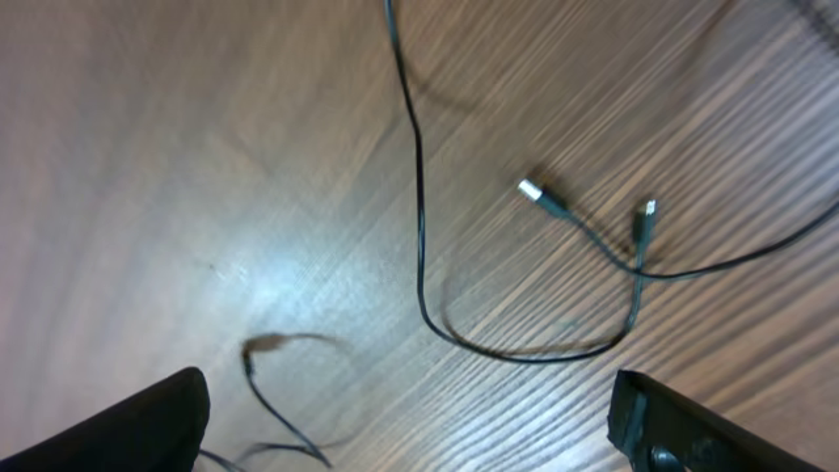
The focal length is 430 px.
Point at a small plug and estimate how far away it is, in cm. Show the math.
Pixel: (540, 196)
Edges: (521, 180), (567, 214)
Size in the image = √((567 − 521)² + (214 − 180)²) = 57 px
Real size ≈ 3.2 cm
Depth = focal length × real size ÷ size in the image = 430 × 3.2 ÷ 57 = 24.1 cm
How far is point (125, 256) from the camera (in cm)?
34.0
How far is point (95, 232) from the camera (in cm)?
34.1
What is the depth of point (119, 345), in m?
0.38
